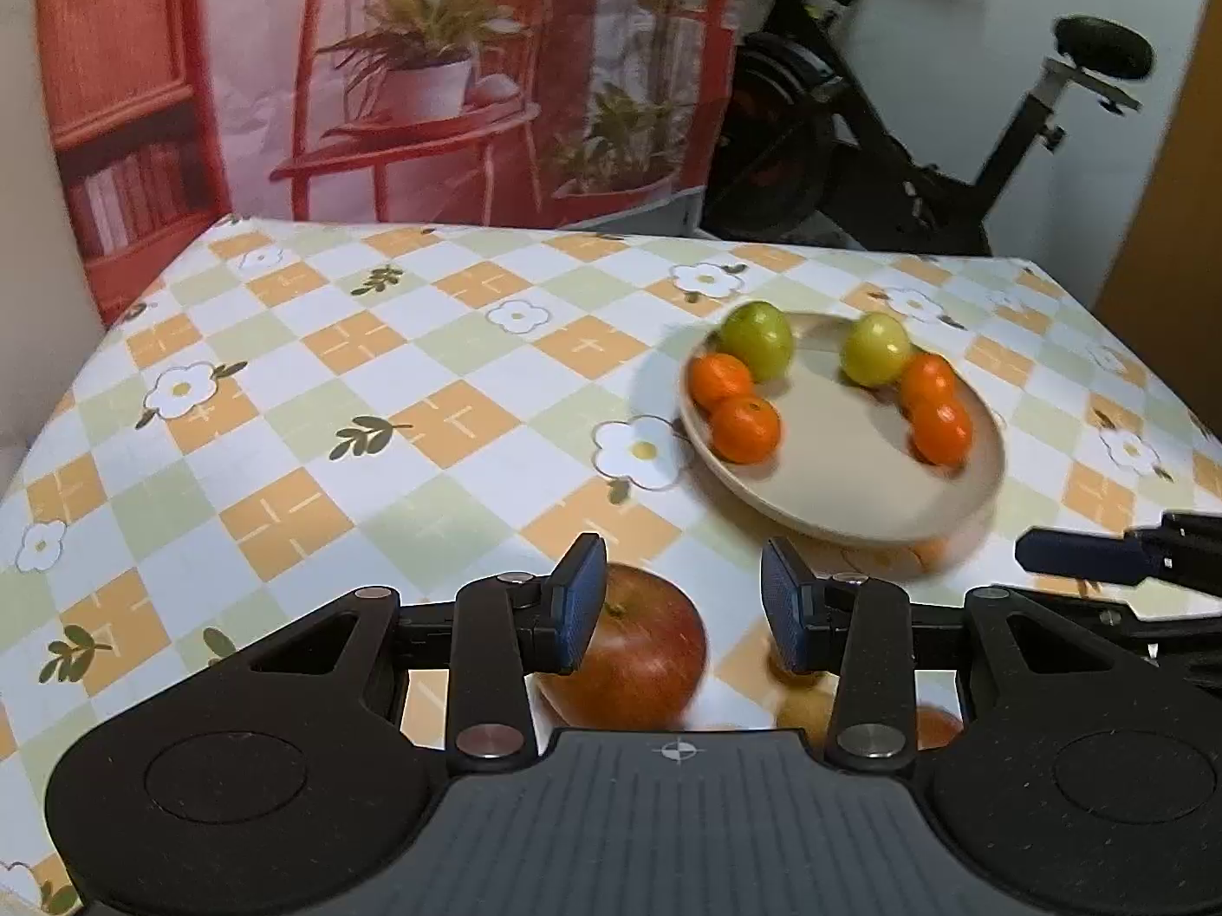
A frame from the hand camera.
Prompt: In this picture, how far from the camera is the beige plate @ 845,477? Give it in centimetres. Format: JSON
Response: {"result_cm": 34.5}

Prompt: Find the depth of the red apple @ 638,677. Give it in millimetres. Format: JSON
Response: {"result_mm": 194}

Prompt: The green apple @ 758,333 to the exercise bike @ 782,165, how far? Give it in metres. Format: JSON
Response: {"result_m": 1.151}

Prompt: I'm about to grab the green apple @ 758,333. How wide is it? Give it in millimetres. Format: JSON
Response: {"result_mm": 45}

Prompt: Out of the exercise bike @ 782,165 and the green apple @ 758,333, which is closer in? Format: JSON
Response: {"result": "green apple"}

